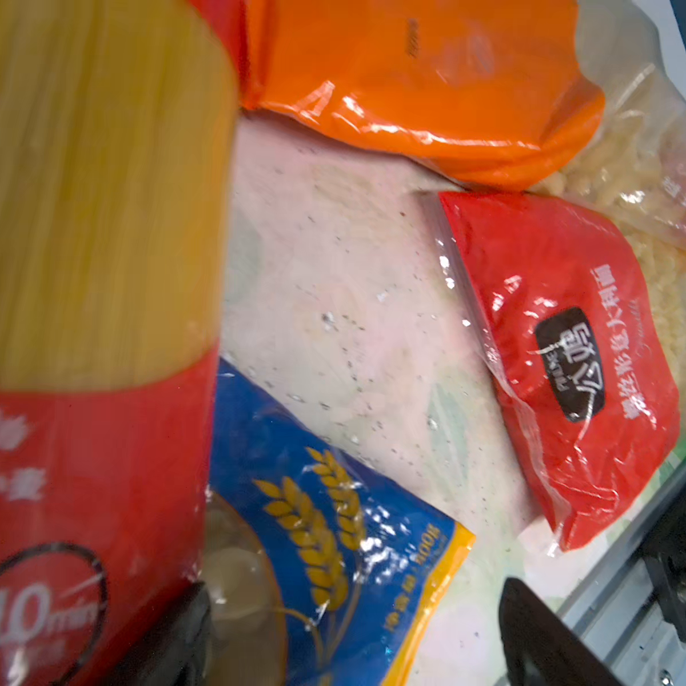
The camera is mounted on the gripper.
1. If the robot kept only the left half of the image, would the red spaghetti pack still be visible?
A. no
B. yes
A
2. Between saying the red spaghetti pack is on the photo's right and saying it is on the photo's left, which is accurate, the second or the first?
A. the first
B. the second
A
